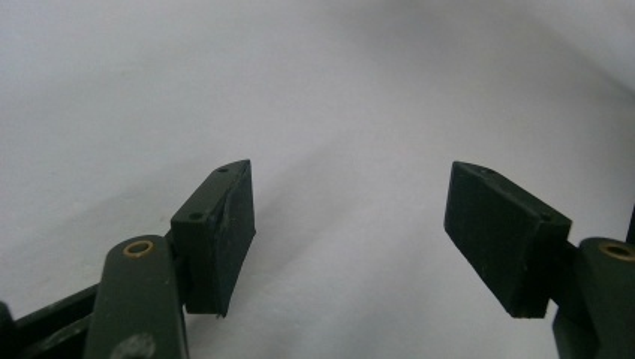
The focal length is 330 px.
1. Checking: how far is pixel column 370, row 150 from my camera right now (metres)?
0.166 metres
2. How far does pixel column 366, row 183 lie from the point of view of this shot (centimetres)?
15.8 centimetres
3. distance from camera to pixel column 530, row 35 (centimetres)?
27.3 centimetres
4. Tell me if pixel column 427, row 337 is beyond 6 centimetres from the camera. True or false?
True
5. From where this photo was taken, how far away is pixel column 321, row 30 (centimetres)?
18.9 centimetres
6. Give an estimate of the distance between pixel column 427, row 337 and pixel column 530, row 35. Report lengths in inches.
10.6 inches
